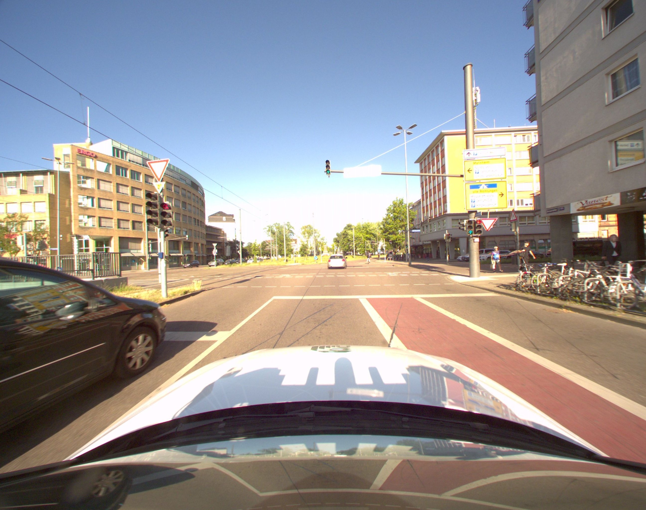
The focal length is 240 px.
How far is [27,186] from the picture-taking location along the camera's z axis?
47479 millimetres

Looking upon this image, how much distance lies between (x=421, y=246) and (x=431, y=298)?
234 feet

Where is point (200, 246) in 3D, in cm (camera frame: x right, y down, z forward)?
(-3905, -220, 7396)

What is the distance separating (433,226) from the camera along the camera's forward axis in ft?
161

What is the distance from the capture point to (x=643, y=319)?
4.83m

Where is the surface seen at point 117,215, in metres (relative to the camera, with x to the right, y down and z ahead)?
(-41.36, -7.36, 47.57)

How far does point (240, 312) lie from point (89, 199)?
56.9 m

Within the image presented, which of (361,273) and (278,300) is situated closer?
(278,300)

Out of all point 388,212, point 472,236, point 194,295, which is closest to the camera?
point 194,295

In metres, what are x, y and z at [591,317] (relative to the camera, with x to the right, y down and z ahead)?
(5.97, 1.43, 5.48)

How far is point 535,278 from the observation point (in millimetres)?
8011

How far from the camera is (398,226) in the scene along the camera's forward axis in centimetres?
5417

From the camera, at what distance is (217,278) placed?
17173 millimetres

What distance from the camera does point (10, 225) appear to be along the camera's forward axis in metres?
41.4

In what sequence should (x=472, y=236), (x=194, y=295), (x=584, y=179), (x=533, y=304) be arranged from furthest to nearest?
(x=472, y=236) → (x=584, y=179) → (x=194, y=295) → (x=533, y=304)

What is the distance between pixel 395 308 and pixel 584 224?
5622 cm

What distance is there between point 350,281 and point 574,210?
37.1ft

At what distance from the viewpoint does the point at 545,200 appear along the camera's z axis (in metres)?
13.3

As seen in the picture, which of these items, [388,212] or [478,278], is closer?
[478,278]

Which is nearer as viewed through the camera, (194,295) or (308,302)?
(308,302)

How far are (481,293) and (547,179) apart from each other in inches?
369

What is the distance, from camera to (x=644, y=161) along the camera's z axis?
8973mm

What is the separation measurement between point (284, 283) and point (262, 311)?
6138 millimetres
